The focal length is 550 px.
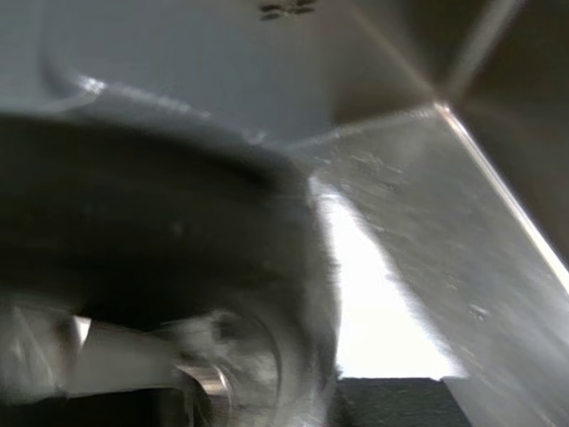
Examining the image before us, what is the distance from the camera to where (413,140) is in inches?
24.57

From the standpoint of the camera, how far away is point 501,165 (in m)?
0.600

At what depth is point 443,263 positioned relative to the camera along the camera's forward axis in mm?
583

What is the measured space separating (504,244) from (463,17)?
223 millimetres

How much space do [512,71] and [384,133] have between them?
0.128 m

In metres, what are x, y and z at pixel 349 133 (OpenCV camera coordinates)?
(0.064, -0.083, 0.595)

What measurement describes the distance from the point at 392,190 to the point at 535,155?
0.430 ft

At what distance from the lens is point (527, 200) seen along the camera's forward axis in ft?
1.917

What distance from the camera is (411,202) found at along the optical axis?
23.78 inches

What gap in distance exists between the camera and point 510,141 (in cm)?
58.2

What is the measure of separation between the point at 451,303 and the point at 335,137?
0.652 ft

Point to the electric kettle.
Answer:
(68, 208)

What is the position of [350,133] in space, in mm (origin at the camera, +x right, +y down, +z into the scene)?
(65, -83, 597)

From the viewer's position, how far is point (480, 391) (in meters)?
0.518

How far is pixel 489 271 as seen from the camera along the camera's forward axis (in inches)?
22.84
